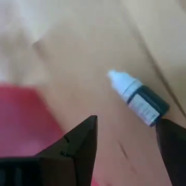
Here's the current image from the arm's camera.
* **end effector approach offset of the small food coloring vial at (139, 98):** 5 mm
